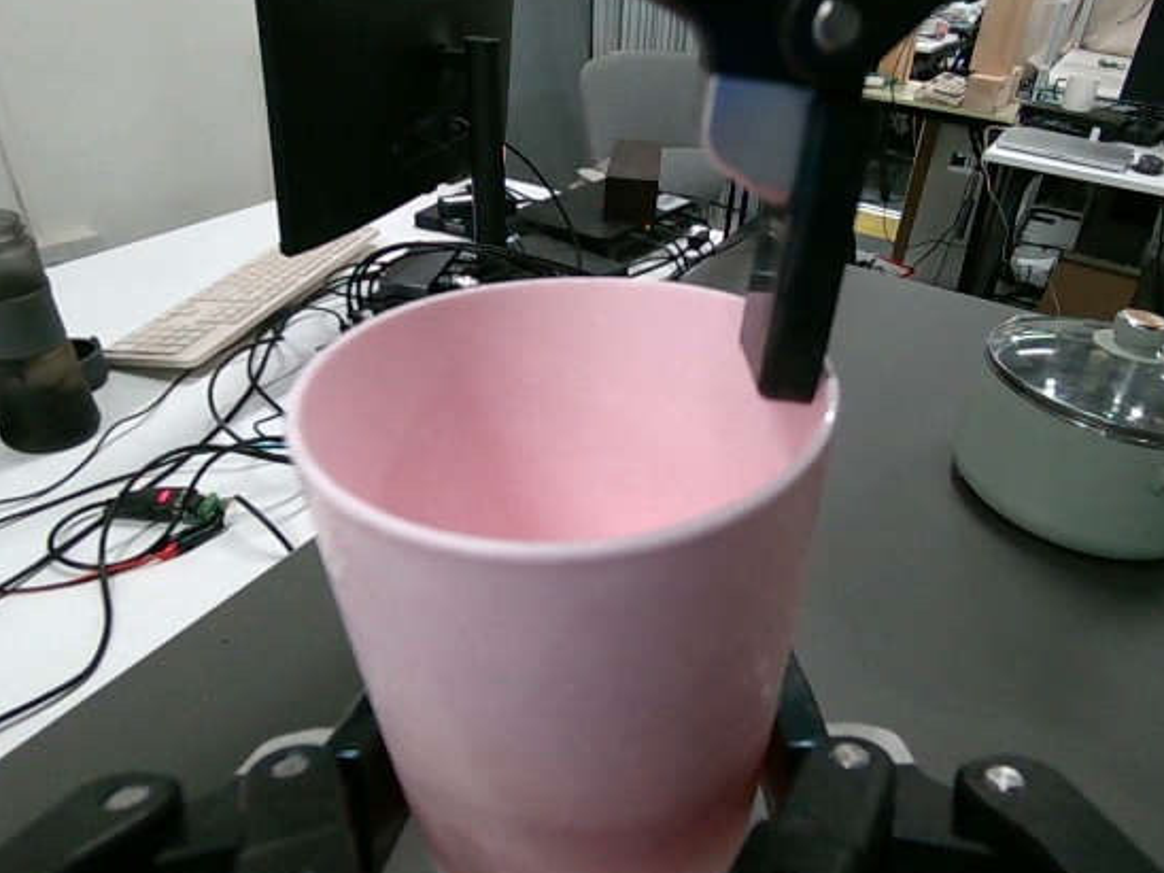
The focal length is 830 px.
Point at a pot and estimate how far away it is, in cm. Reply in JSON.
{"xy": [1105, 436], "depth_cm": 65.7}
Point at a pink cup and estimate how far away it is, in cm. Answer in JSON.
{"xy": [563, 495], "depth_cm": 15.0}
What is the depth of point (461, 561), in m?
0.077
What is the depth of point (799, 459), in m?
0.091
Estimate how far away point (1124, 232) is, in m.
2.722
